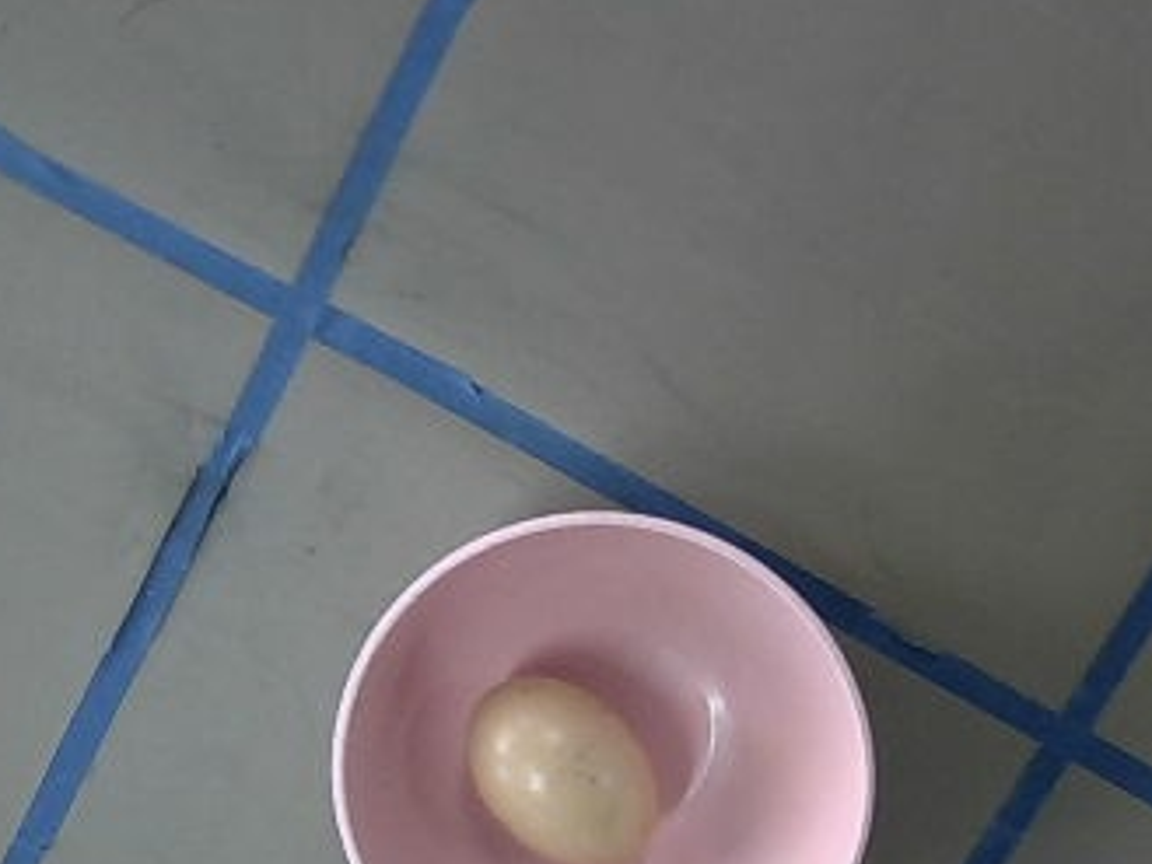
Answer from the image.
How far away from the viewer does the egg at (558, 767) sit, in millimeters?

424 millimeters.

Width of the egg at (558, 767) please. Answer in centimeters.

4.2 centimeters.

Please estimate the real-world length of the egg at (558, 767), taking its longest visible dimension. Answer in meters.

0.059 meters.

